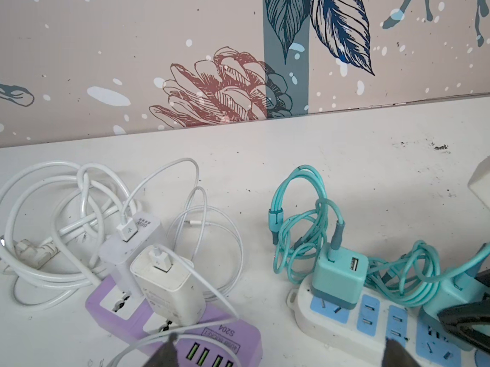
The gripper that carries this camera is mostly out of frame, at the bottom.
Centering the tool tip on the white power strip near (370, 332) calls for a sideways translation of 7.8cm to the right.
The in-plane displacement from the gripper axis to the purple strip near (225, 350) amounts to 4.1cm to the left and 11.8cm down.
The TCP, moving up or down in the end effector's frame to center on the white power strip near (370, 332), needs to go 12.0cm down.
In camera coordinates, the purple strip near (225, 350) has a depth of 22.4cm.
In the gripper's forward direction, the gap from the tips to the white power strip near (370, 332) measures 10.1cm.
